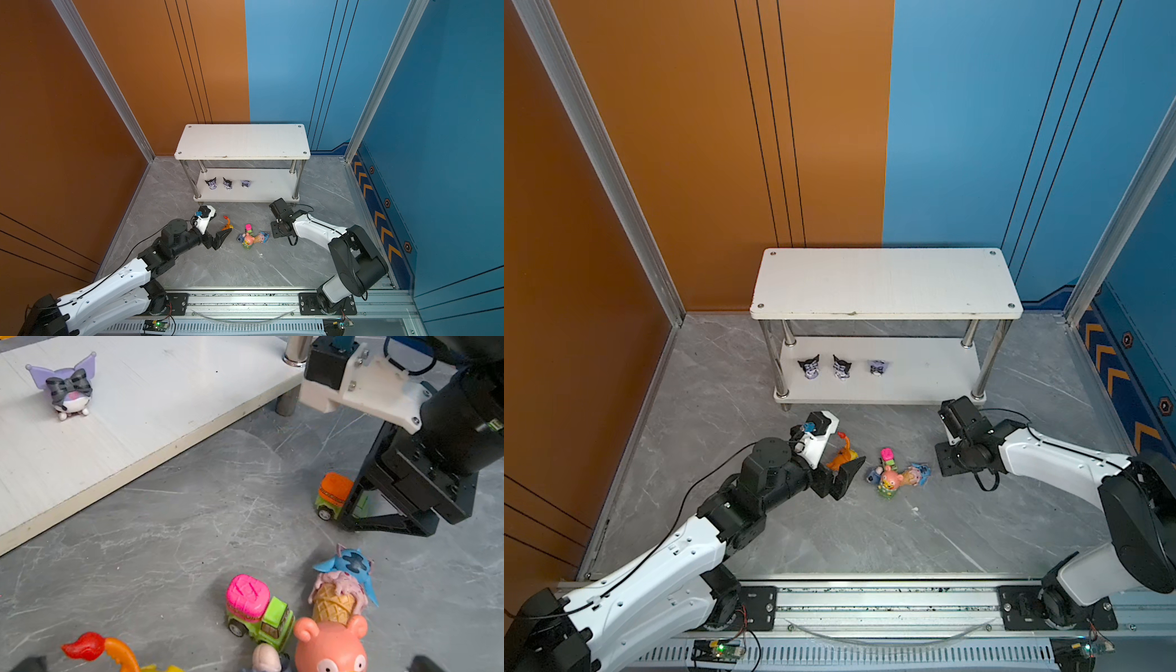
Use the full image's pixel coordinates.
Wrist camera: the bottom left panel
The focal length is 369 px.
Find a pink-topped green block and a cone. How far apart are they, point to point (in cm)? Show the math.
Pink-topped green block: at (256, 608), depth ≈ 24.9 cm
Cone: at (341, 583), depth ≈ 26.4 cm
Difference in the image plane ≈ 6.3 cm
Depth difference = 26.4 − 24.9 = 1.5 cm
Distance = √(difference in the image plane² + depth difference²) = √(6.3² + 1.5²) = 6.5 cm
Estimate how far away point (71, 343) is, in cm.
38.8
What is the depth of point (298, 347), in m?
0.39
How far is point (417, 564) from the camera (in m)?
0.33
